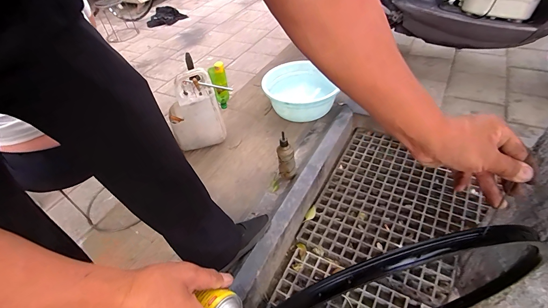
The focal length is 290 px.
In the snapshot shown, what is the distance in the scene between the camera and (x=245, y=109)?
1503 mm

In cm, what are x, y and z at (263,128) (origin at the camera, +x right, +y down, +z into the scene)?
(-4.9, -12.4, 139.5)

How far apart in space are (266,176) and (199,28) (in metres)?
1.79

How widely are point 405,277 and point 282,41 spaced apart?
158.4cm

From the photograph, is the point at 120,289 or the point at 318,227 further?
the point at 318,227

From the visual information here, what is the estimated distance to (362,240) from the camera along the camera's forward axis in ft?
3.20

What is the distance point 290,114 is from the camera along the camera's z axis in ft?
4.31

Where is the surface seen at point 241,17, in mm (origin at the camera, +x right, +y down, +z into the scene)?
(-270, -1121, 2389)

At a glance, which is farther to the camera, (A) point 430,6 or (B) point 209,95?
(A) point 430,6

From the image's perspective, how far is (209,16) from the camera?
254.1 centimetres

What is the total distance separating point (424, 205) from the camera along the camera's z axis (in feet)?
3.39

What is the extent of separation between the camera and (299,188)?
103.2cm

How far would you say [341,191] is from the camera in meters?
1.14

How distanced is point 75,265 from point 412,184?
1.09m

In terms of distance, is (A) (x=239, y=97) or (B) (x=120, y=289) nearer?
(B) (x=120, y=289)

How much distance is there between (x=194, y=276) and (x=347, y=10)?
1.168ft

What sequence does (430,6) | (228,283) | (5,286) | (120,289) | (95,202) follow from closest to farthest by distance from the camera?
(5,286) < (120,289) < (228,283) < (95,202) < (430,6)

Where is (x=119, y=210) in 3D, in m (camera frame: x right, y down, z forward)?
(-0.585, 0.217, 1.095)

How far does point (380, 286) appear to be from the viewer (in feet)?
2.87

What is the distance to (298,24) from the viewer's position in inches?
11.94

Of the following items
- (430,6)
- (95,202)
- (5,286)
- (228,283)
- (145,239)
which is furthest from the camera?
(430,6)

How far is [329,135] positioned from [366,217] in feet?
1.19

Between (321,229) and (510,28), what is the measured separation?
46.93 inches
